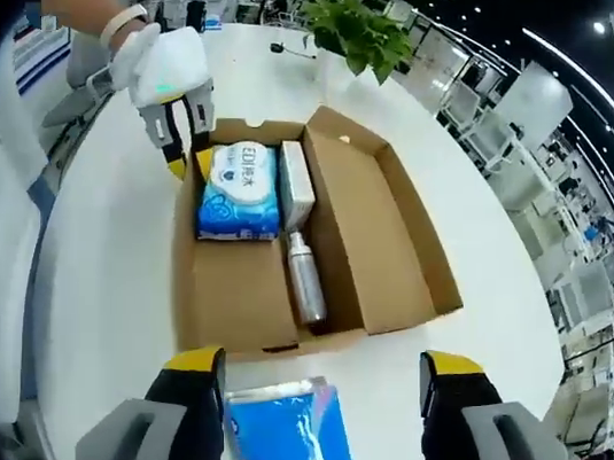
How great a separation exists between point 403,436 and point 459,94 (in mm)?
3500

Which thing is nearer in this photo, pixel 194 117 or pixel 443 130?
pixel 194 117

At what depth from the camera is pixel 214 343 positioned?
22.4cm

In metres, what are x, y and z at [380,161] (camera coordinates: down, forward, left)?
(-0.124, 0.407, -0.130)

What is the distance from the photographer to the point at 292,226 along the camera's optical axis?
1.052ft

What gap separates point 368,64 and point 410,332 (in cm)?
68.1

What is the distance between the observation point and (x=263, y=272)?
0.288 meters

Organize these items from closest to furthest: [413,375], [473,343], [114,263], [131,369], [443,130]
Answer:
[131,369]
[114,263]
[413,375]
[473,343]
[443,130]

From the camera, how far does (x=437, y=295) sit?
0.281m

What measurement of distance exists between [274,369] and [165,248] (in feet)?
0.648

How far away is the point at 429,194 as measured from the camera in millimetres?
504

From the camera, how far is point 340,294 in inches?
9.08

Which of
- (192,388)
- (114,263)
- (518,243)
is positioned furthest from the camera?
(518,243)

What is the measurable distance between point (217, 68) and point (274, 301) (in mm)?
727

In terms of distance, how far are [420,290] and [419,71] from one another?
19.853 feet

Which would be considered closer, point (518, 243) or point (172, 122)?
point (172, 122)

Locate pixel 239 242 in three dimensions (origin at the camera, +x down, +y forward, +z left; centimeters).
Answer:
(1.5, 30.0, 8.6)

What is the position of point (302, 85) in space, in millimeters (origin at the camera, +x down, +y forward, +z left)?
(-444, 648, 17)

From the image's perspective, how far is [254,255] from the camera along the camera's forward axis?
0.976ft

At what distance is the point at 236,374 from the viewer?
0.708ft

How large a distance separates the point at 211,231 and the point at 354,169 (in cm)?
21.3

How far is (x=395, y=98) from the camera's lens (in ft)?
2.793
